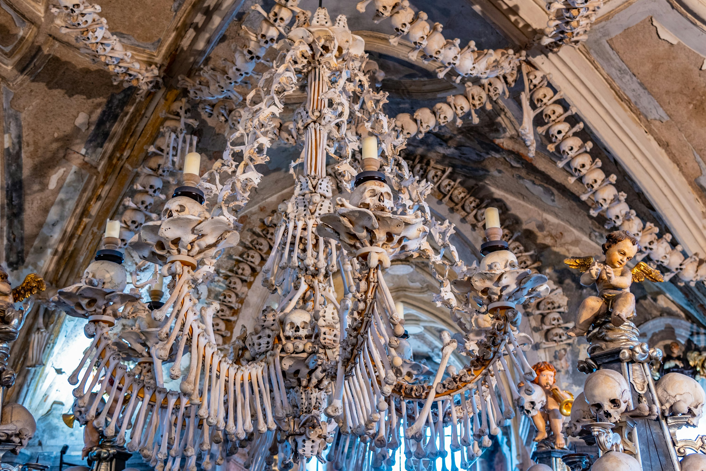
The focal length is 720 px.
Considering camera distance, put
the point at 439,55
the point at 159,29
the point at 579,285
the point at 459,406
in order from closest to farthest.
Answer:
the point at 459,406 → the point at 439,55 → the point at 159,29 → the point at 579,285

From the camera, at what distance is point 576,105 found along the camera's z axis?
435 cm

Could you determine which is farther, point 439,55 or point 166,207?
point 439,55

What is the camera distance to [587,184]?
4.19 metres

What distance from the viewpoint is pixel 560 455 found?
3.18 m

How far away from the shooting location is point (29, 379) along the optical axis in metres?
4.68

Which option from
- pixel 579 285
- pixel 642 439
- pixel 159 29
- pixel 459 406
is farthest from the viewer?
pixel 579 285

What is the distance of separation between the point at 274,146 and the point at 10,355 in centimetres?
230

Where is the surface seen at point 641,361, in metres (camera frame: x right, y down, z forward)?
(0.83, 0.36, 2.06)

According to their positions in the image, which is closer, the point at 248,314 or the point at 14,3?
the point at 14,3

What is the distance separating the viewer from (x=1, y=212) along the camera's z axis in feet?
14.3

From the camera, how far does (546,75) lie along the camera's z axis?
4269 mm

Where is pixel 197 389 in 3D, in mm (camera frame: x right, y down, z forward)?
(-476, 473, 2191)

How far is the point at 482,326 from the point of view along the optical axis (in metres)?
2.39

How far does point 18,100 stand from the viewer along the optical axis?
4.22 metres

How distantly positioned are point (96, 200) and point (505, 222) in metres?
2.99

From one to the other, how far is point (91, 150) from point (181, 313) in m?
2.75

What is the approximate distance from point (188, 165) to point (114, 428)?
901 mm

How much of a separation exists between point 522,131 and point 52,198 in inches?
117

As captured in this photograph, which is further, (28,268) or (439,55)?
(28,268)

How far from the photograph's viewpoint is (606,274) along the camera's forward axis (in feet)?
7.13

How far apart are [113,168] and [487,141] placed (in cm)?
256

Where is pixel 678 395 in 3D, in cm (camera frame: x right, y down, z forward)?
(90, 44, 200)
